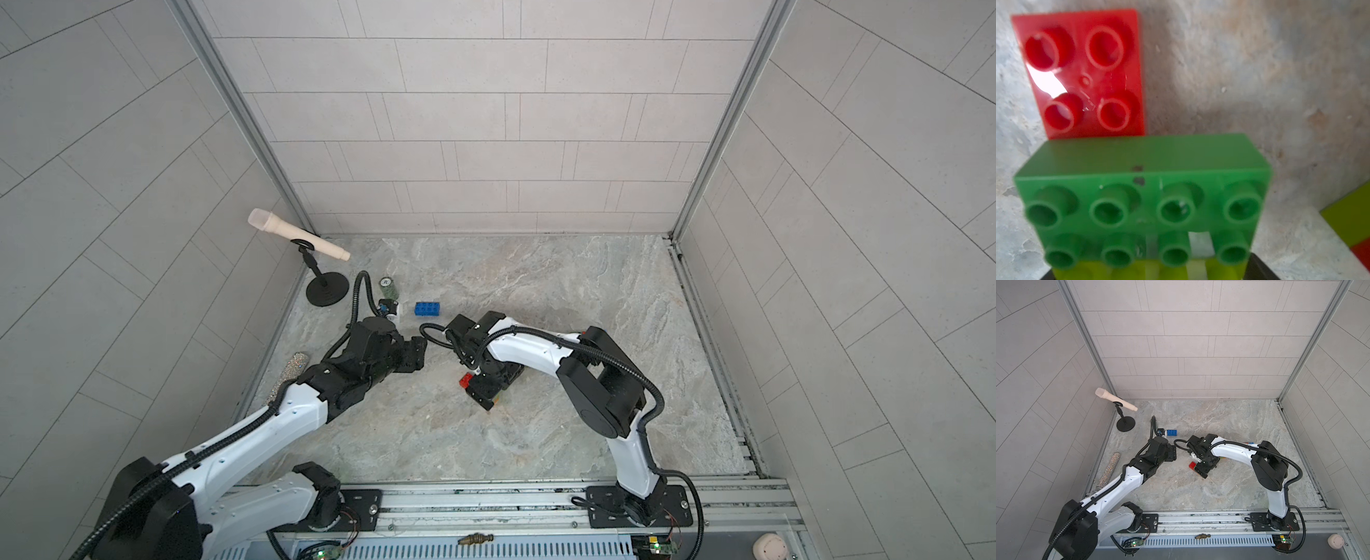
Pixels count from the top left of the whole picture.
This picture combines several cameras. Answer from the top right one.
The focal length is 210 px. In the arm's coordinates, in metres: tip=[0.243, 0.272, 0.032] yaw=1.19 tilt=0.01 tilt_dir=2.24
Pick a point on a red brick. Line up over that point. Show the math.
Red brick: pixel (1087, 78)
Where the gripper would land: (1158, 226)
Gap right in the picture ≈ -0.021 m
Gap up in the picture ≈ 0.077 m
Picture right, in the arm's axes = (cos(yaw), sin(yaw)) = (cos(1.19), sin(1.19)) = (0.372, 0.928)
Picture up, in the arm's axes = (-sin(yaw), cos(yaw)) = (-0.928, 0.372)
Move = gap right * picture right + gap up * picture up = -0.021 * (0.372, 0.928) + 0.077 * (-0.928, 0.372) = (-0.079, 0.009) m
Goal = tip + move = (0.243, 0.272) + (-0.079, 0.009) = (0.164, 0.281) m
Distance to move = sqrt((-0.079)^2 + 0.009^2) = 0.080 m
Lined up to begin with (within 0.02 m)? 0.080 >= 0.02, so no
